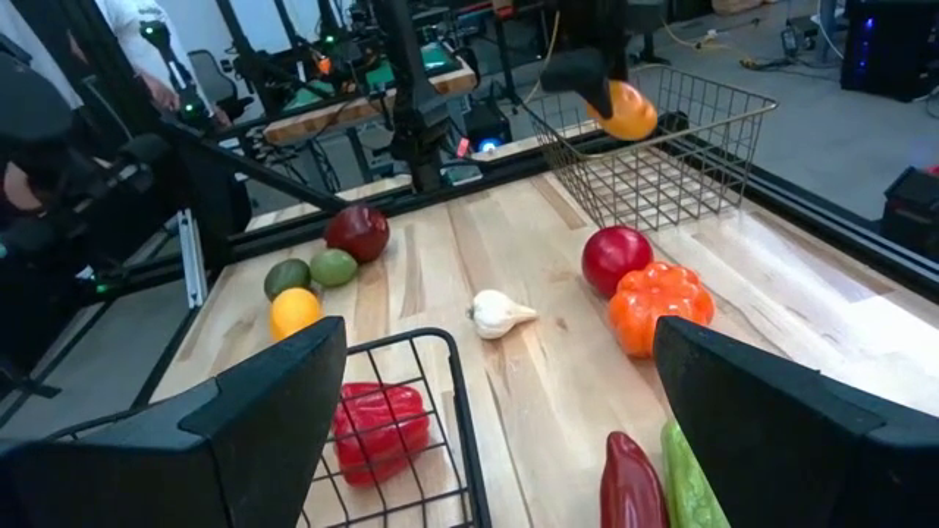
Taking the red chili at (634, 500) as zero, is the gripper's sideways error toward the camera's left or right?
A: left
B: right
A
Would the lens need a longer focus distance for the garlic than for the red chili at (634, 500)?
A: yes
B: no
A
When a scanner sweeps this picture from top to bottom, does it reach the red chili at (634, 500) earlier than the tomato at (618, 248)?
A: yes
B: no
B
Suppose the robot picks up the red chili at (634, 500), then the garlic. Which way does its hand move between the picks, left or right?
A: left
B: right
A
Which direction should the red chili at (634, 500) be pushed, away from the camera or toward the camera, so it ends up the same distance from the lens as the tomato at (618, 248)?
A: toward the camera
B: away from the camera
B
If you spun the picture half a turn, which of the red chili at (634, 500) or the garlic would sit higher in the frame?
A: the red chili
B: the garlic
A
